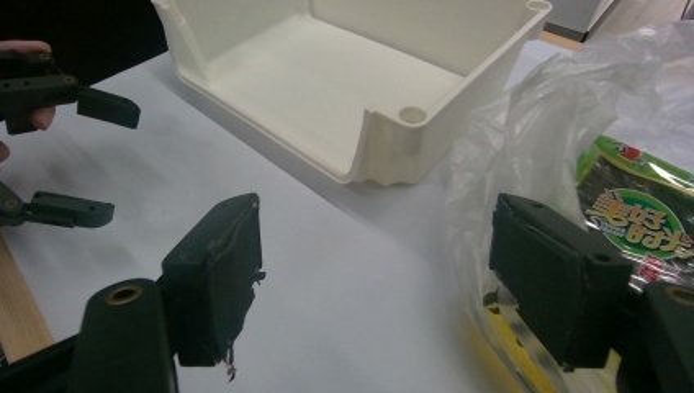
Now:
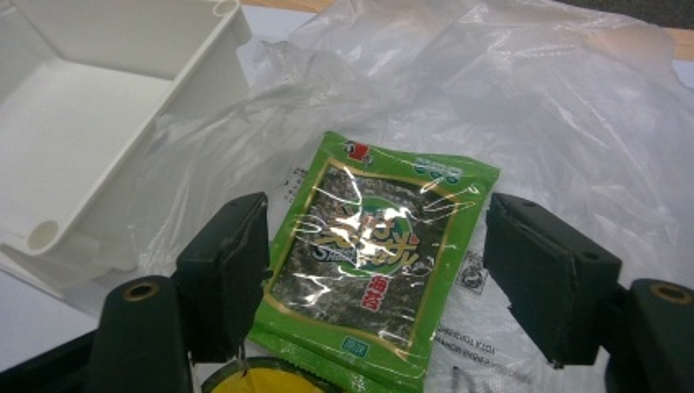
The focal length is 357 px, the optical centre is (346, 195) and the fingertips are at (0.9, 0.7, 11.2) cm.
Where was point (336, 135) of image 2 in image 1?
[608, 137]
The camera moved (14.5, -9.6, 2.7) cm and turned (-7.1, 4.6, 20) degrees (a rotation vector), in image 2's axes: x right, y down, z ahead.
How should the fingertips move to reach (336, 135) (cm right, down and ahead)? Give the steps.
Same point in image 1: (608, 137)
Lens distortion: small
Without the rotation = (608, 137) rotated by (7.1, -4.6, -20) degrees = (535, 14)
Shift in x = 535 - 336 = 199 px
Pixels from centre = 535 - 346 = 189 px
Depth = (focal length * move right - pixels from centre * move ahead) / shift = (357 * 14.5 - 189 * 2.7) / 199 = (5176.5 - 510.3) / 199 = 4666.2 / 199 = 23.4 cm
Right of the camera = (x - centre x) * depth / focal length = (336 - 346) * 23.4 / 357 = -0.7 cm
Down from the camera = (y - centre y) * depth / focal length = (135 - 195) * 23.4 / 357 = -3.9 cm
Offset = (right, down, depth) - fingertips = (-0.7, -3.9, 23.4) - (0.9, 0.7, 11.2) = (-1.6, -4.6, 12.2) cm
Would the fingertips close on that exact spot? no
